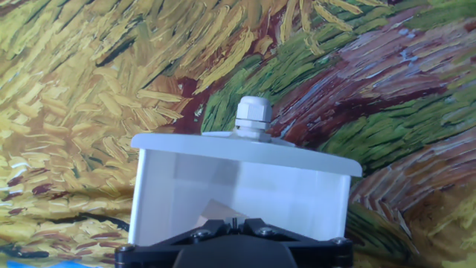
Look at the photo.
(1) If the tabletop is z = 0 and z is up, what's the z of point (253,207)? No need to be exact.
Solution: It's 4 in up.
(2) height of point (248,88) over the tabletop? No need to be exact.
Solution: Its height is 0 in.
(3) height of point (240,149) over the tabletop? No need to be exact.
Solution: It's 7 in up.
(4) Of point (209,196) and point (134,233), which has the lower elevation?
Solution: It's point (209,196).
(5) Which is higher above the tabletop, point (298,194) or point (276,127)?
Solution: Point (298,194) is higher.
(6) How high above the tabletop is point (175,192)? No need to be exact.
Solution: Its height is 4 in.
